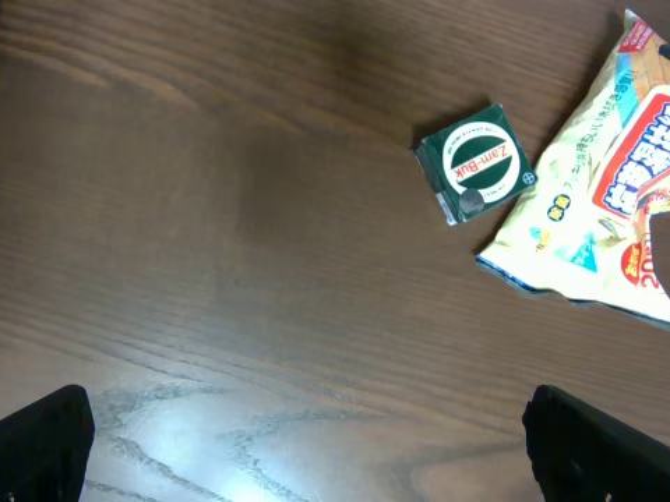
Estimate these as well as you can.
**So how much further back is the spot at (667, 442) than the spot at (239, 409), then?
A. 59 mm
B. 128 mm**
A

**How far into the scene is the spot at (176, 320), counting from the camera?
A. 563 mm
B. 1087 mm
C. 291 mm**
C

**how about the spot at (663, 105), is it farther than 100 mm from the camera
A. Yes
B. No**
A

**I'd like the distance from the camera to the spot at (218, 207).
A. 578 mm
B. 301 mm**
B

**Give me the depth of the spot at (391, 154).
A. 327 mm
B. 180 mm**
A

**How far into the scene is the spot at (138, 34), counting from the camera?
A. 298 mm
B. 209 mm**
A

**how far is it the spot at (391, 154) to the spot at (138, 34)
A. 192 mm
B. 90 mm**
A

